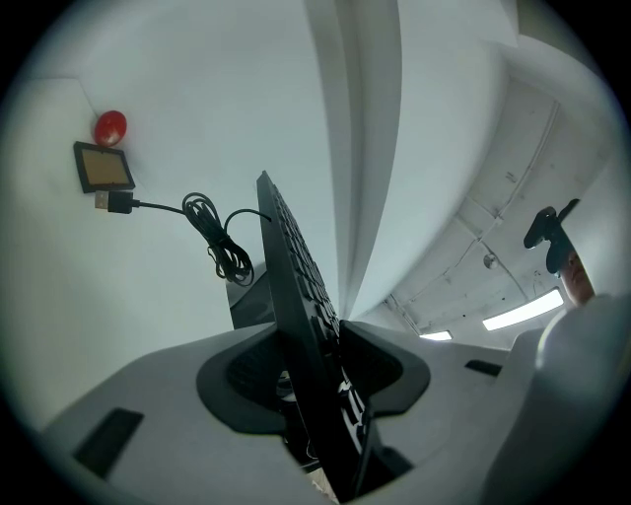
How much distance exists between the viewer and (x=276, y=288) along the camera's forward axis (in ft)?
0.350
